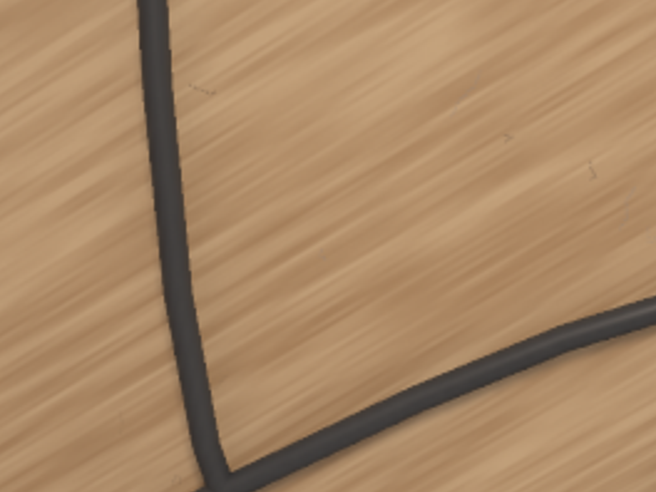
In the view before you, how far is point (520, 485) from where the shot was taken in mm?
231

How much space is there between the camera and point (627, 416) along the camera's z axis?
22.7 cm

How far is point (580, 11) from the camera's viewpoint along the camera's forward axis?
0.217m

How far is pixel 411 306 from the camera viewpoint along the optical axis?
0.745 feet

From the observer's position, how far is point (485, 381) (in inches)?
8.81

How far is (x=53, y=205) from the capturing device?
229 millimetres
